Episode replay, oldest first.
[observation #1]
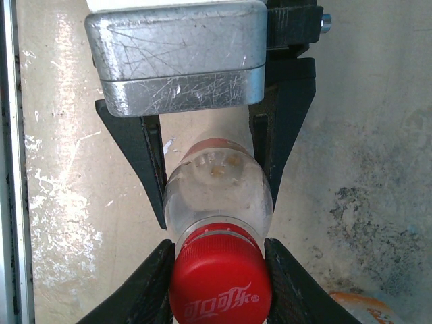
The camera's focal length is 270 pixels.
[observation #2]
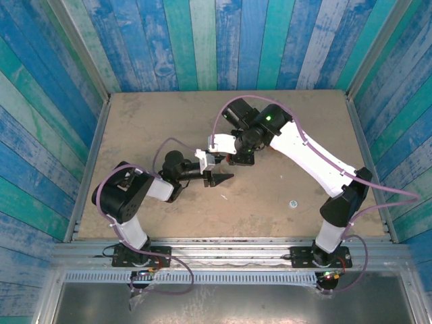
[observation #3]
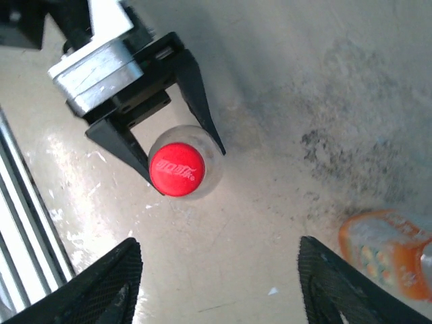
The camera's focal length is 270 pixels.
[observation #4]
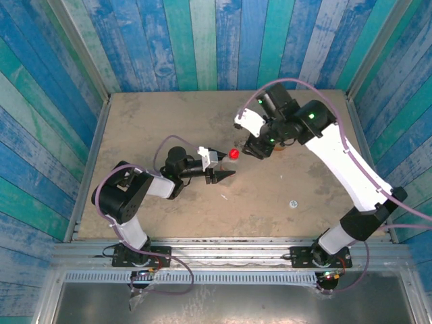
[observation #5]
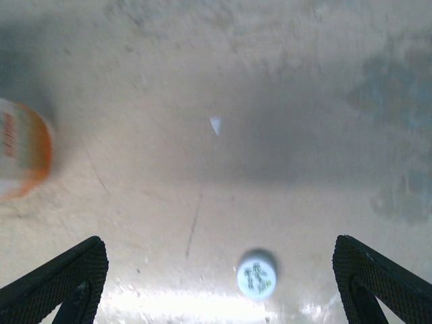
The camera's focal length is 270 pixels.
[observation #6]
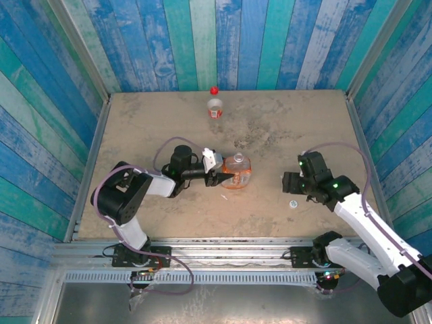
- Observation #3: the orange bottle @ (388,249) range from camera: 276 millimetres
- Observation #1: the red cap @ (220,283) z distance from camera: 77 millimetres
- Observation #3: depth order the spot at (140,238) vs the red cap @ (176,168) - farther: the spot at (140,238)
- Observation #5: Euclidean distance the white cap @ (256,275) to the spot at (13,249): 214 millimetres
